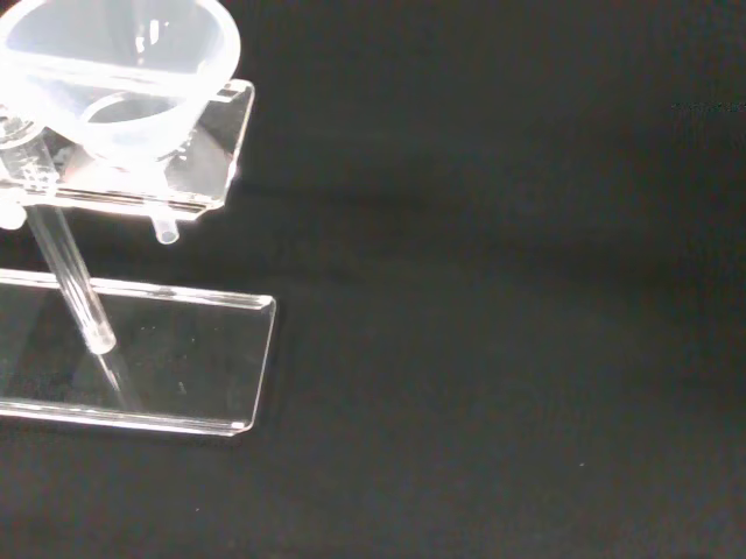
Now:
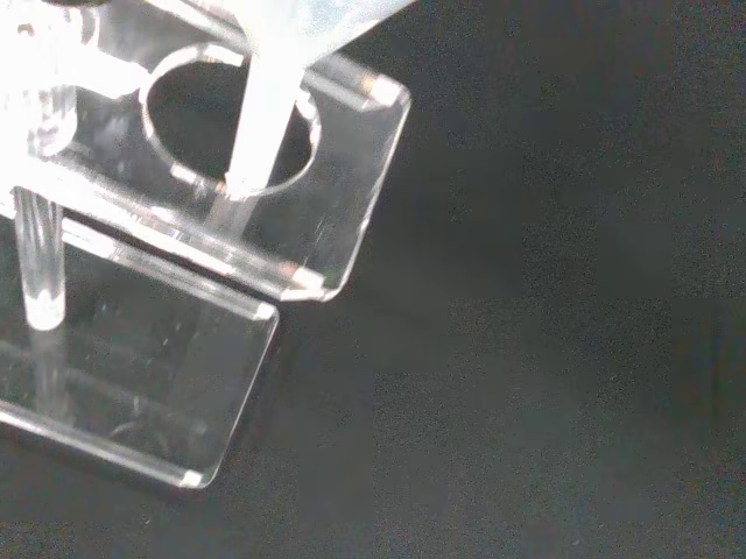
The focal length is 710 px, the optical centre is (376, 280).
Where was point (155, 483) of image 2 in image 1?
[209, 438]
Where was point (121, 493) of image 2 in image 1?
[185, 450]
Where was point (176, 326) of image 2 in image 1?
[199, 326]
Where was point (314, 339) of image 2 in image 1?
[310, 307]
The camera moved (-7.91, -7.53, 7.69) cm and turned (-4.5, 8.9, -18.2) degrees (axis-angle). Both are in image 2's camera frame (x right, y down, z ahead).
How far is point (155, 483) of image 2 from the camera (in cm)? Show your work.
Match in image 1: (209, 438)
Lens distortion: small
With the camera's turn undone = (209, 438) rotated by (4.5, -8.9, 18.2) degrees = (57, 308)
Disparity in y = 308 - 483 = -175 px
Pixels from centre = 308 - 280 = 28 px
Depth = (focal length * move down - pixels from centre * move ahead) / disparity = (710 * (-7.53) - 28 * 7.69) / (-175) = (-5346.3 - 215.32) / (-175) = -5561.62 / (-175) = 31.8 cm
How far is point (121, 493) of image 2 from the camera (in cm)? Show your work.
Match in image 1: (185, 450)
Lens distortion: small
With the camera's turn undone = (185, 450) rotated by (4.5, -8.9, 18.2) degrees = (28, 312)
Disparity in y = 312 - 493 = -181 px
Pixels from centre = 312 - 280 = 32 px
Depth = (focal length * move down - pixels from centre * move ahead) / disparity = (710 * (-7.53) - 32 * 7.69) / (-181) = (-5346.3 - 246.08) / (-181) = -5592.38 / (-181) = 30.9 cm
